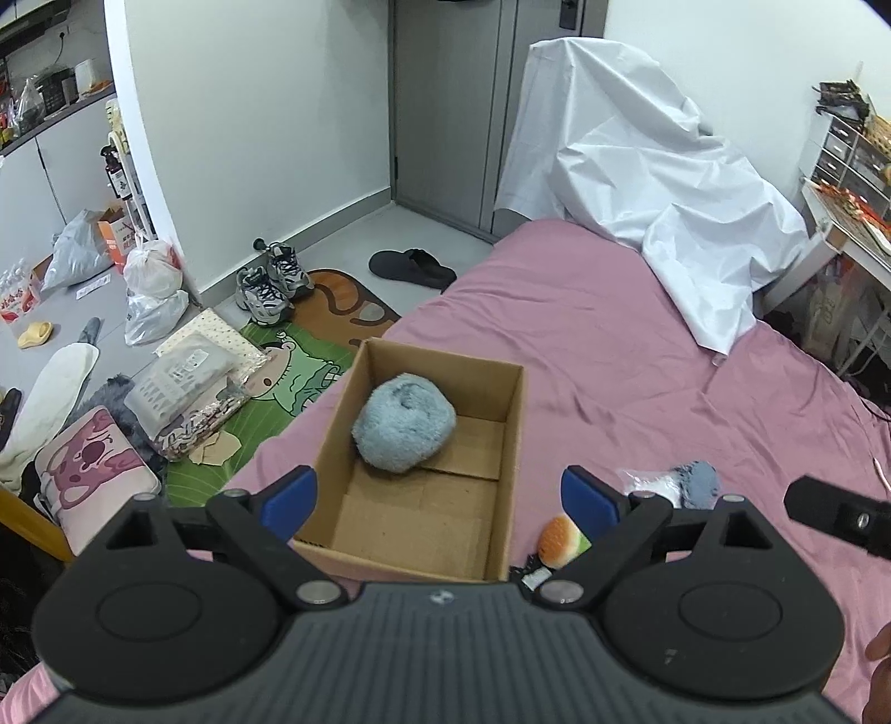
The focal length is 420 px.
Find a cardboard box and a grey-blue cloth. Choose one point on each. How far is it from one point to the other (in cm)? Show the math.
Cardboard box: pixel (437, 521), depth ≈ 36.4 cm
Grey-blue cloth: pixel (406, 418), depth ≈ 34.8 cm
Difference across the image ≈ 10.1 cm
Depth difference = 36.4 - 34.8 = 1.6 cm
Total distance = √(difference across the image² + depth difference²) = √(10.1² + 1.6²) = 10.2 cm
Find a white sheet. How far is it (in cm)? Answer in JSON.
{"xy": [611, 152], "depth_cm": 66.6}
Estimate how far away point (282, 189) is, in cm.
122.6
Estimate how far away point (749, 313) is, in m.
0.538
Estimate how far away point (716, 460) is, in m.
0.398
